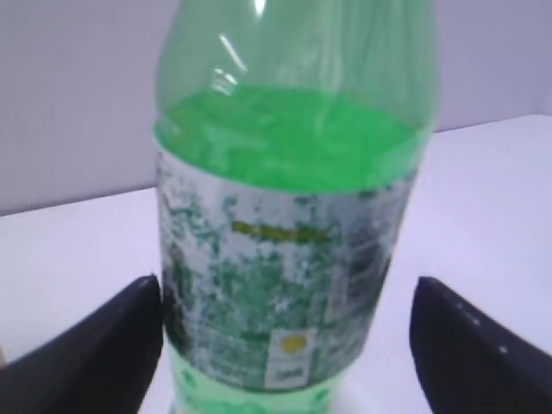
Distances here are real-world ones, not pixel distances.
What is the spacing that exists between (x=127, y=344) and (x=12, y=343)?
14.8 centimetres

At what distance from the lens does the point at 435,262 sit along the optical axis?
0.324 m

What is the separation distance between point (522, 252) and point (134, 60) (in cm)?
34.1

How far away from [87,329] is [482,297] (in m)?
0.282

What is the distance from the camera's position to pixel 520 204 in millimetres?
435

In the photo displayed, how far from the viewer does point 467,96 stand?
0.547 metres

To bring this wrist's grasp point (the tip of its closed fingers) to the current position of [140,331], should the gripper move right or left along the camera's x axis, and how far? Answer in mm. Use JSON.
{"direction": "left", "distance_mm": 35}

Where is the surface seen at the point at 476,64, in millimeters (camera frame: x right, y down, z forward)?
(241, -159, 521)

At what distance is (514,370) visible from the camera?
74 mm

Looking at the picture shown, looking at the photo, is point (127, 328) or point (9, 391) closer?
point (9, 391)

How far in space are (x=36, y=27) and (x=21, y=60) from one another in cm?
2.3

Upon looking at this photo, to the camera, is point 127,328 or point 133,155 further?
point 133,155

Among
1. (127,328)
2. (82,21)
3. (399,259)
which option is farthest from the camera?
(399,259)

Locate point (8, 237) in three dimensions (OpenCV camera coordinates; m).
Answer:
(-0.172, 0.027, 0.272)

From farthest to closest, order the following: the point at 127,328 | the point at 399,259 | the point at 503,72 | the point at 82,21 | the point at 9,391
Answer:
1. the point at 503,72
2. the point at 399,259
3. the point at 82,21
4. the point at 127,328
5. the point at 9,391

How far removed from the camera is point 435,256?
33.0 cm

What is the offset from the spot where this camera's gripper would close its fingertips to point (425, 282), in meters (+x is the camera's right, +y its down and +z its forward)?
(0.037, -0.009, -0.007)

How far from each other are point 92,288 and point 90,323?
0.168 meters

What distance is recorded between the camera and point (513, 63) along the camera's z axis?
1.852 feet

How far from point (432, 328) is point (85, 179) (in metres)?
0.289

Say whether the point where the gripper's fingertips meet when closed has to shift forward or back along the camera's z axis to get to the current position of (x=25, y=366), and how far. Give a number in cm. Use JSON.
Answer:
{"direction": "back", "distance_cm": 4.6}

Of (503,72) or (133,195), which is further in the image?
(503,72)

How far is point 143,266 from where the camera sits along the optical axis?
0.859 feet

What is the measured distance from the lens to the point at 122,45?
0.925ft

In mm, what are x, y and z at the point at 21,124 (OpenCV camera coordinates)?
(-169, -46, 280)

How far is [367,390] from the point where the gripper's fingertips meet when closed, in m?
0.128

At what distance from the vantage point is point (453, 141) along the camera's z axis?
55.6 cm
